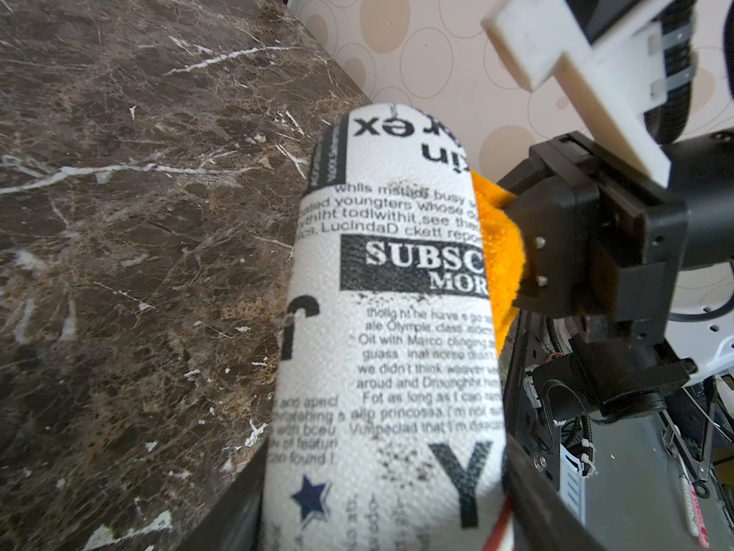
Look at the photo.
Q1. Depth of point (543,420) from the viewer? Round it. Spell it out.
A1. Thirty-four centimetres.

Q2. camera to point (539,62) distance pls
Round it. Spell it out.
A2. Ten centimetres.

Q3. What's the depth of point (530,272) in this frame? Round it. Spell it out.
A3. Fifteen centimetres.

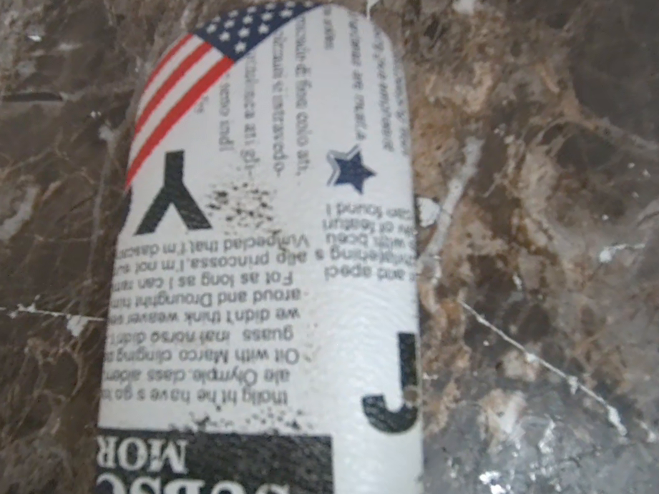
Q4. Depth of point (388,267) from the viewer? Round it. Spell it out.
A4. Nine centimetres.

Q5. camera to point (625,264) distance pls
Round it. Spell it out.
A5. Thirteen centimetres.

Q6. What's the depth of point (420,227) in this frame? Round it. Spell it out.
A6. Thirteen centimetres.

